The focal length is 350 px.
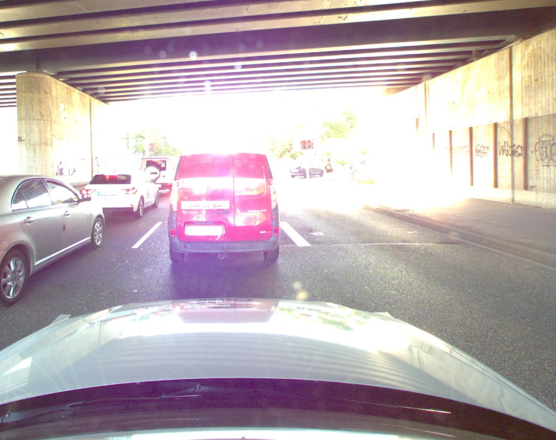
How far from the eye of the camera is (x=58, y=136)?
11.8 meters

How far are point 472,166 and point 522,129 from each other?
2.24 meters

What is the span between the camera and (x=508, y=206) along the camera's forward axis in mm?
10845

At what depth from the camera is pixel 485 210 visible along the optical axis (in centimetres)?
1039

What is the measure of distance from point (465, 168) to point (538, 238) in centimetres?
707

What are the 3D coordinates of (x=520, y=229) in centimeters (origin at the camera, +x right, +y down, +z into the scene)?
(460, 9, 785)

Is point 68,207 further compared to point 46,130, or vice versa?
point 46,130

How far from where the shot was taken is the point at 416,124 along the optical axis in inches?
626

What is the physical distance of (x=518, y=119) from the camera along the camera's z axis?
11.1 metres

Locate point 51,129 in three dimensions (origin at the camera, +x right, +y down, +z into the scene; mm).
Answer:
(-8390, -3198, 11310)

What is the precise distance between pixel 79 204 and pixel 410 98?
1523cm

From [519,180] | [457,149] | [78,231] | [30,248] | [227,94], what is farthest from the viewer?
[227,94]

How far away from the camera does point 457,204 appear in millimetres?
11829

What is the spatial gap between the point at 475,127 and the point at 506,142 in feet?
4.77

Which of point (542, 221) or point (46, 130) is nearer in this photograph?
point (542, 221)

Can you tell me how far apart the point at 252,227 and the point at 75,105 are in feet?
40.8

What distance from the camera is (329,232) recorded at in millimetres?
8219

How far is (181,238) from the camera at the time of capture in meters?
5.11

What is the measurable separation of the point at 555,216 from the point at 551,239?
2597 mm

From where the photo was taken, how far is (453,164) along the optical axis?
1404cm

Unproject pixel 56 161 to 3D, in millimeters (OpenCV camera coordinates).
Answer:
(-8448, -2110, 11805)

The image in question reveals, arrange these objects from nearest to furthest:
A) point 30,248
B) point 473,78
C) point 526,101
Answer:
1. point 30,248
2. point 526,101
3. point 473,78

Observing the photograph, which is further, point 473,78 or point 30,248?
point 473,78
